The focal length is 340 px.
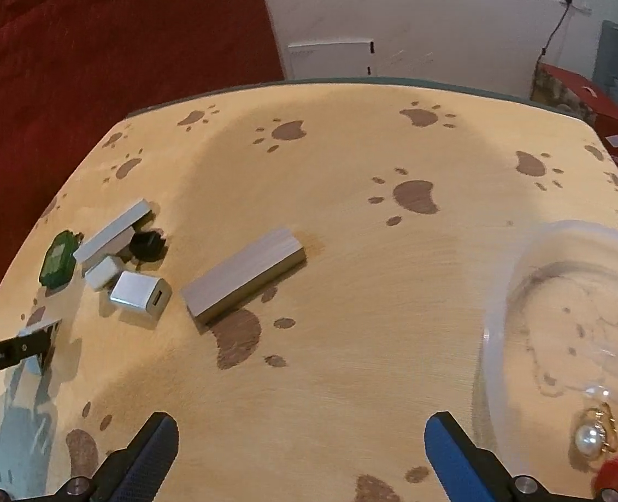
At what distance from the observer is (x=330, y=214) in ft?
0.880

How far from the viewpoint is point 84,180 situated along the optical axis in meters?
0.416

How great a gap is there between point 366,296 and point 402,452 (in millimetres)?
101

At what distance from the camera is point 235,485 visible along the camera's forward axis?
15.3 cm

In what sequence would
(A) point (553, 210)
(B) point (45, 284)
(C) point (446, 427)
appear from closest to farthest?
(C) point (446, 427)
(A) point (553, 210)
(B) point (45, 284)

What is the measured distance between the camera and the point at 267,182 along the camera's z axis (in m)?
0.307

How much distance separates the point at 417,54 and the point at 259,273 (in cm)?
155.9

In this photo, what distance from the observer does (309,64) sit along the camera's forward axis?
4.932 ft

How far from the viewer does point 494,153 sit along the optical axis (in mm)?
295

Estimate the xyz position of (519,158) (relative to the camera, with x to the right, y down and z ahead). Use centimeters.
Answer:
(21.2, -10.6, 28.9)

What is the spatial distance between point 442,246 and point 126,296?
0.237 m

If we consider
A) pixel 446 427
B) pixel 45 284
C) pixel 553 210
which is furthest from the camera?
pixel 45 284

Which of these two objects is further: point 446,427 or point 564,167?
point 564,167

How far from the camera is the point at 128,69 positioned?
0.566m

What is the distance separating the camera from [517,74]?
47.36 inches

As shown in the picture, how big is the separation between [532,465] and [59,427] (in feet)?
1.111

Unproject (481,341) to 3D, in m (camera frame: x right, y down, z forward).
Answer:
(0.108, 0.052, 0.185)

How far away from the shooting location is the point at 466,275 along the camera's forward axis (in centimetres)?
21.6

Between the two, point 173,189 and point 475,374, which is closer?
point 475,374

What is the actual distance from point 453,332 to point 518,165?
0.665ft

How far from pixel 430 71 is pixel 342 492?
1.682m

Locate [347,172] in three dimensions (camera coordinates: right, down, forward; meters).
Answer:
(0.034, -0.072, 0.298)

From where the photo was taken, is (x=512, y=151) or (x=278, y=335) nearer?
(x=278, y=335)
